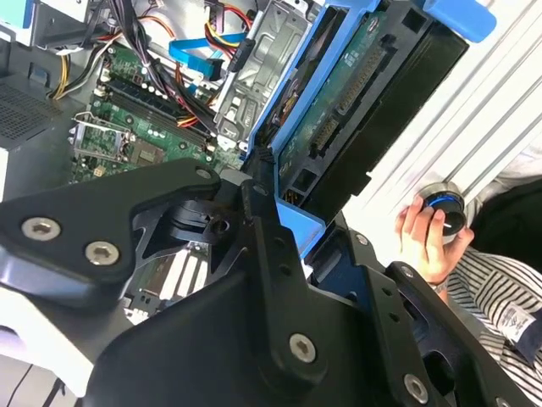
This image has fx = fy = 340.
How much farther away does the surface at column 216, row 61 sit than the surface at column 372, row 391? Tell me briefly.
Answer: By about 0.161 m.
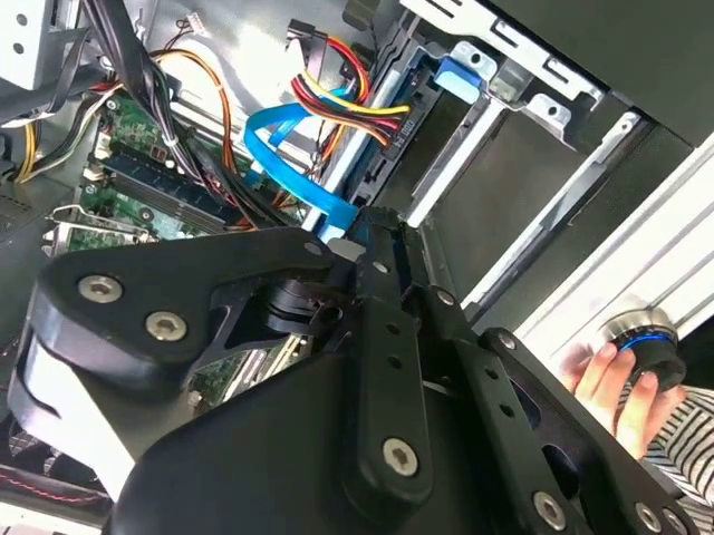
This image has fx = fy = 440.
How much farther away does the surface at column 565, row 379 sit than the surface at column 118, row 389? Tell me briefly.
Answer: By about 0.378 m.
